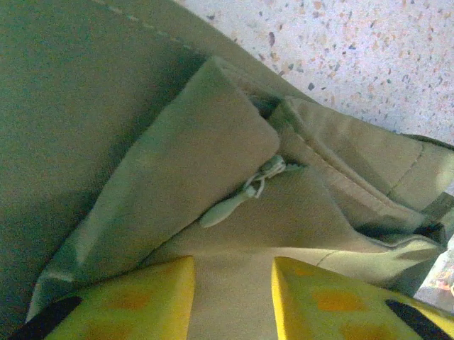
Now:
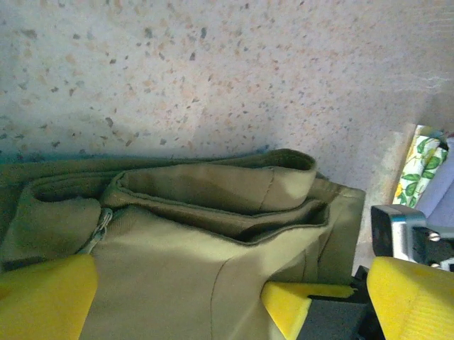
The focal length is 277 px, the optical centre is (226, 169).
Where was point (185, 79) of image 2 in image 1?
[351, 16]
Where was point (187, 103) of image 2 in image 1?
[344, 48]
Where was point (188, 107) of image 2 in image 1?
[344, 52]
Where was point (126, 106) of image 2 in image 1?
[292, 26]
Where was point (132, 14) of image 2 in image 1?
out of view
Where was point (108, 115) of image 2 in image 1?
[273, 30]
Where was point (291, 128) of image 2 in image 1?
[420, 119]
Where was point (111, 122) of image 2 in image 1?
[272, 40]
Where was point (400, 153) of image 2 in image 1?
out of view
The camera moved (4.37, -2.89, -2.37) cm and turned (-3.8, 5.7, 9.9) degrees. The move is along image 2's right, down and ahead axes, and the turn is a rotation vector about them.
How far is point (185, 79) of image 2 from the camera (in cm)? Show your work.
In image 1: (351, 16)
Lens distortion: small
Corrected for the turn = (351, 16) rotated by (3.8, -5.7, -9.9) degrees = (294, -20)
Shift in x = 294 - 185 = 109 px
Pixels from centre = 294 - 226 = 68 px
Depth = (focal length * move right - pixels from centre * move ahead) / shift = (277 * 4.37 - 68 * (-2.37)) / 109 = (1210.49 - (-161.16)) / 109 = 1371.65 / 109 = 12.6 cm
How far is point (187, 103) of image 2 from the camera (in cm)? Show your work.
In image 1: (344, 48)
Lens distortion: small
Corrected for the turn = (344, 48) rotated by (3.8, -5.7, -9.9) degrees = (292, 14)
Shift in x = 292 - 187 = 105 px
Pixels from centre = 292 - 226 = 66 px
Depth = (focal length * move right - pixels from centre * move ahead) / shift = (277 * 4.37 - 66 * (-2.37)) / 105 = (1210.49 - (-156.42)) / 105 = 1366.91 / 105 = 13.0 cm
